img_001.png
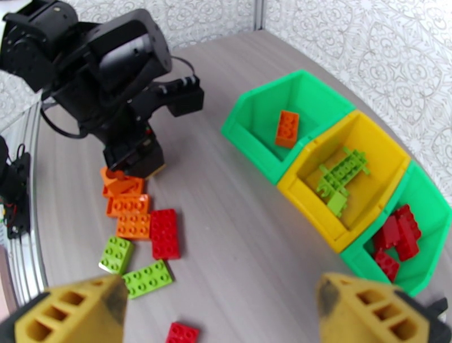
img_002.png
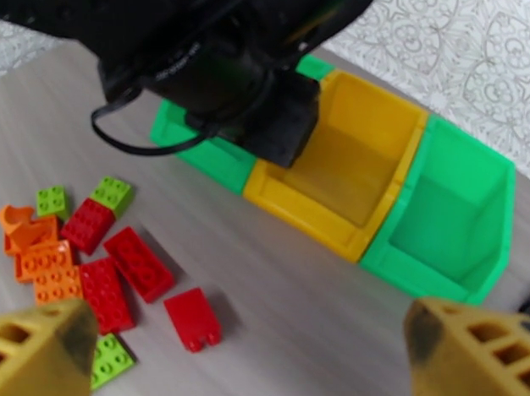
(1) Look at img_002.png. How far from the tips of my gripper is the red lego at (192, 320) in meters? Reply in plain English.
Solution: It's 0.175 meters.
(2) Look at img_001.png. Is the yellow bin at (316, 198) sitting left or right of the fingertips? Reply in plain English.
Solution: Right.
